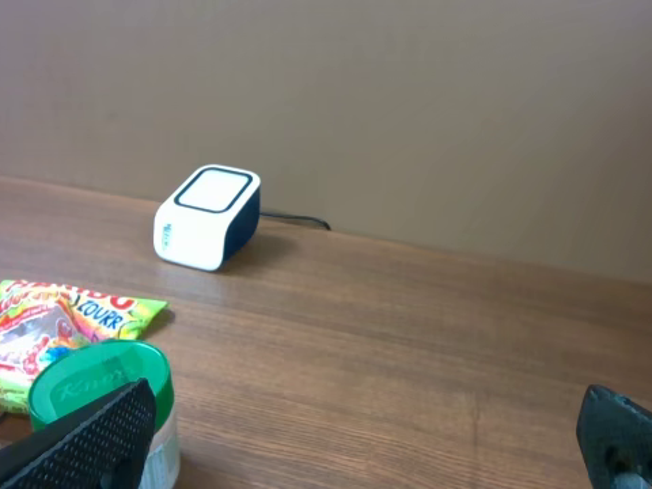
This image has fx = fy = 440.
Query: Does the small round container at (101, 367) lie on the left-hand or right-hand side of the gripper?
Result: left
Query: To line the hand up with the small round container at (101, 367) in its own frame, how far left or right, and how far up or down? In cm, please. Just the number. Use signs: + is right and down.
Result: -14.2, 8.6
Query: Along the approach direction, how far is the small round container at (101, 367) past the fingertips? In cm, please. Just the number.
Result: 11.2
